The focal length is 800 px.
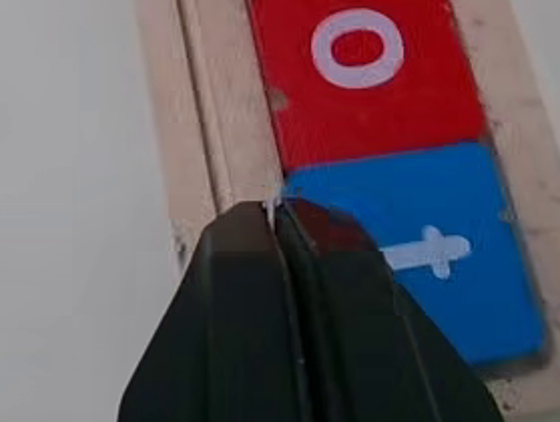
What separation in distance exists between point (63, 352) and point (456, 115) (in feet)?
0.25

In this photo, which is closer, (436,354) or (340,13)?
(436,354)

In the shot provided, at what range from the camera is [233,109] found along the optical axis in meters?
0.13

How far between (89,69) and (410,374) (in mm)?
96

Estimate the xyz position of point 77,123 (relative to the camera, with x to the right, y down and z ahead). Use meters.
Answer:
(-0.037, -0.016, 0.140)

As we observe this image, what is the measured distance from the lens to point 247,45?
0.13m

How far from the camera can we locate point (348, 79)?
5.10 inches

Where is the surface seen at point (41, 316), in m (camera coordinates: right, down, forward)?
(-0.041, 0.018, 0.135)

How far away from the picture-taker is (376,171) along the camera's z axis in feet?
0.41

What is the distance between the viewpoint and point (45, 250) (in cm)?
13.7

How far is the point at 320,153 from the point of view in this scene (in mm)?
126

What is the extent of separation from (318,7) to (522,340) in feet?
0.20

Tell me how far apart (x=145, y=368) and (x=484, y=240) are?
7.0 cm

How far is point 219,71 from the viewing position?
134 millimetres

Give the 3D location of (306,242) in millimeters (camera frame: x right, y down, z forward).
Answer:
(2, 3, 81)

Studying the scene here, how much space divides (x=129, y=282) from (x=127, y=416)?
70 mm

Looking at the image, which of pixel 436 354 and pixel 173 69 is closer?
pixel 436 354

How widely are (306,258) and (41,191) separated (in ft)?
0.25

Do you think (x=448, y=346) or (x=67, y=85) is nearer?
(x=448, y=346)

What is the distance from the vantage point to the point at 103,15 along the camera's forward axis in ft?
0.47

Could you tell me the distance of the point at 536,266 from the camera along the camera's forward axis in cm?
13.2
